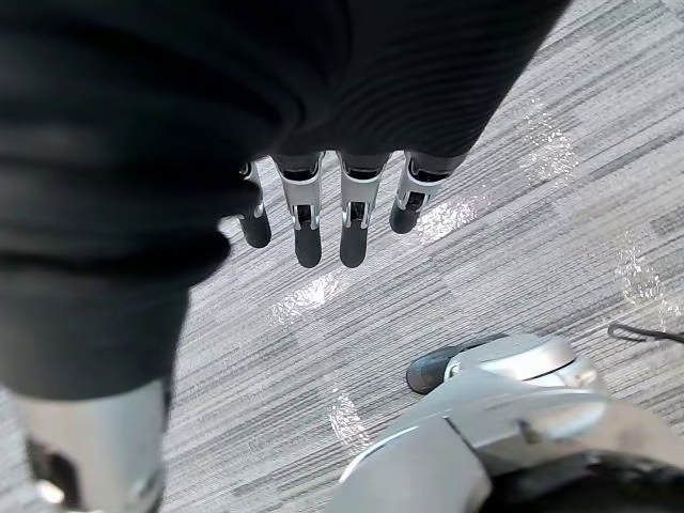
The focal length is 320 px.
Which one's nearer, the surface at <281, 238> or the surface at <200, 268>?
surface at <200, 268>

Camera distance of the surface at <343, 358> (inches)?
23.0

What distance is there between the surface at <281, 238> and the surface at <21, 243> (inches)?
24.3

Camera-to-surface at <410, 357> range (inches)?
21.5

Depth estimate for the surface at <262, 381>, please. Measure in inches.
25.0

Estimate depth: the surface at <21, 243>. Measure in inches.
1.6

